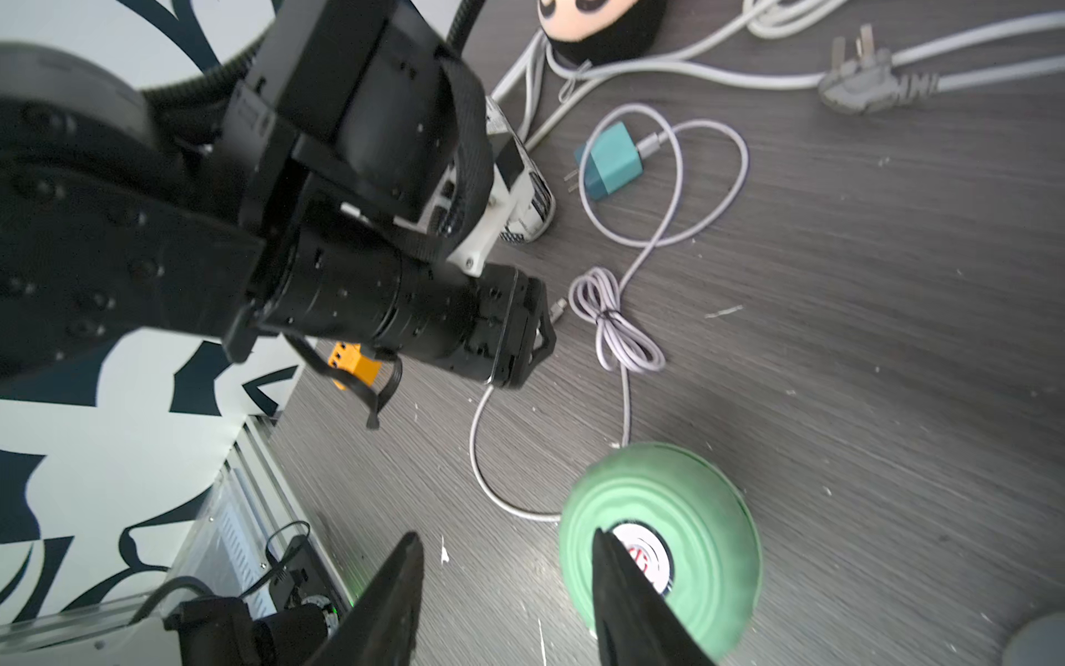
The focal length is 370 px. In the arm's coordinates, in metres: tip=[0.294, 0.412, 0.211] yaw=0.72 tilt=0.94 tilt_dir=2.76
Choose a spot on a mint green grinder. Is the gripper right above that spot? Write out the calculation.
Mint green grinder: pixel (691, 506)
Going straight down, the gripper lands at: (614, 521)
Gap right in the picture ≈ 0.031 m
Gap up in the picture ≈ 0.006 m
Picture right, in the arm's axes = (cos(yaw), sin(yaw)) = (cos(0.72), sin(0.72)) = (0.752, 0.659)
Picture up, in the arm's axes = (-sin(yaw), cos(yaw)) = (-0.659, 0.752)
Move = gap right × picture right + gap up × picture up = 0.031 × (0.752, 0.659) + 0.006 × (-0.659, 0.752) = (0.019, 0.025) m
Goal = tip + move = (0.294, 0.412) + (0.019, 0.025) = (0.313, 0.437) m
Length of the move = √(0.019² + 0.025²) = 0.031 m
Lined up (within 0.02 m)? 0.031 ≥ 0.02, so no
